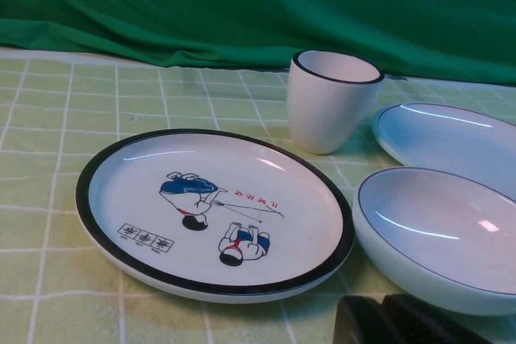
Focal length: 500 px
To grasp the cup, what opening width is needed?
[A] 4.9 inches
[B] 2.7 inches
Answer: B
